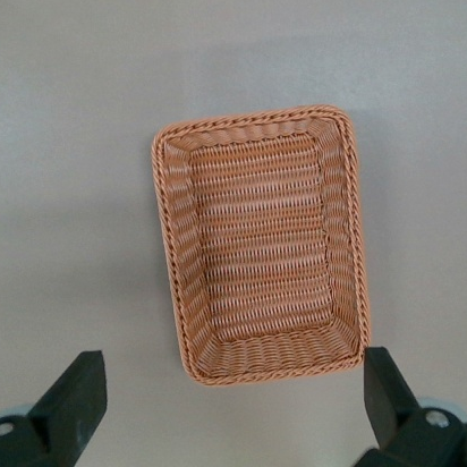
Along the line the hand is pointing, how far ahead of the fingertips does the basket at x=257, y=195 lie?
A: 43 cm
B: 263 cm
C: 78 cm
D: 143 cm
A
